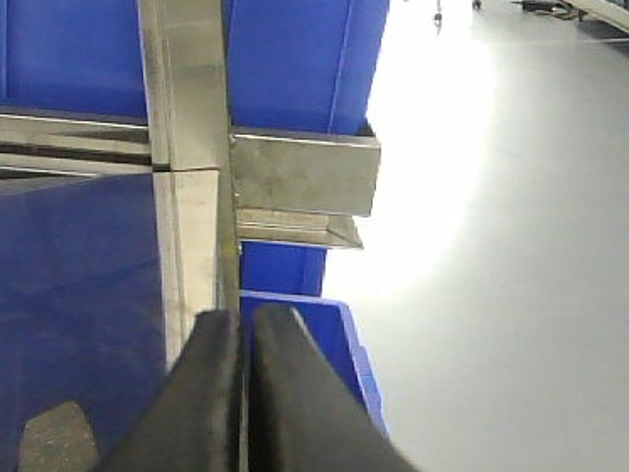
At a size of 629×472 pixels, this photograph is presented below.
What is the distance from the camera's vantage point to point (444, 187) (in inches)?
119.73

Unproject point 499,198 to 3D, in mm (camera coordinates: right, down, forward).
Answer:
(636, -135, 2966)

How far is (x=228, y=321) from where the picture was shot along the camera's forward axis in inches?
4.49

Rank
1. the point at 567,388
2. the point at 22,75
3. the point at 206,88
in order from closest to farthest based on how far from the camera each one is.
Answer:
1. the point at 206,88
2. the point at 22,75
3. the point at 567,388

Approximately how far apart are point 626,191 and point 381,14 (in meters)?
2.481

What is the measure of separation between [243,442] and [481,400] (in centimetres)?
196.6

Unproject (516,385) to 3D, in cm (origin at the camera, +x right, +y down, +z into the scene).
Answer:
(47.0, 34.6, 206.9)

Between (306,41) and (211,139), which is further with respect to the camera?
(306,41)

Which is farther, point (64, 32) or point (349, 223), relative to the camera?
point (349, 223)

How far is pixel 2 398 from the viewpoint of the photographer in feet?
1.323

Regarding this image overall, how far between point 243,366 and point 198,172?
570mm

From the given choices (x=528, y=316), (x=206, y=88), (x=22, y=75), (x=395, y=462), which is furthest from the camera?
(x=528, y=316)

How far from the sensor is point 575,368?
2.127m

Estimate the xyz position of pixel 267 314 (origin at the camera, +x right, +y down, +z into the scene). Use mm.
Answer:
(-6, 11, 114)

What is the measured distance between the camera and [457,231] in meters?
2.746

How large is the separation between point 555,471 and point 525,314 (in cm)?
58.0

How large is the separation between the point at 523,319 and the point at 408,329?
0.307 metres

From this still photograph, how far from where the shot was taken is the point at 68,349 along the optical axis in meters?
0.440

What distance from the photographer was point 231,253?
24.36 inches

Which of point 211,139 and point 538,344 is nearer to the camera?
point 211,139

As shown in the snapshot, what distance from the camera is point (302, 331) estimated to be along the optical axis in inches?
4.23

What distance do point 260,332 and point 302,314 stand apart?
131.8 cm

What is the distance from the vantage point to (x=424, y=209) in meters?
2.896
